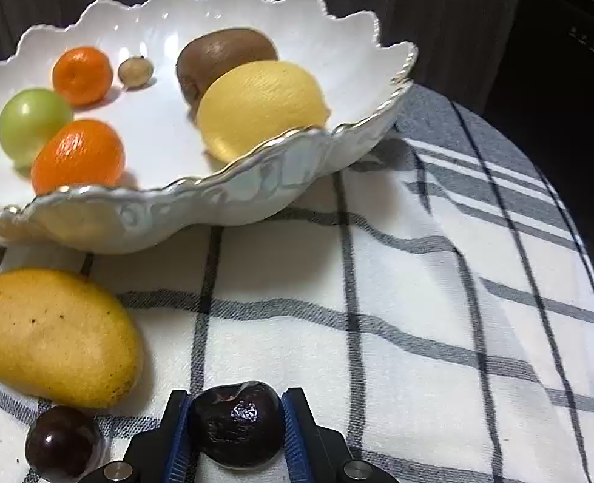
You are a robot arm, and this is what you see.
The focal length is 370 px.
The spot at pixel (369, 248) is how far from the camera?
6.7 inches.
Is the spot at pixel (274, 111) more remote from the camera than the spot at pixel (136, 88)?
Nope.
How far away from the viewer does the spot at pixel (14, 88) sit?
7.9 inches.
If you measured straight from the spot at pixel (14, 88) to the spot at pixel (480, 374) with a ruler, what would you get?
13.1 inches.
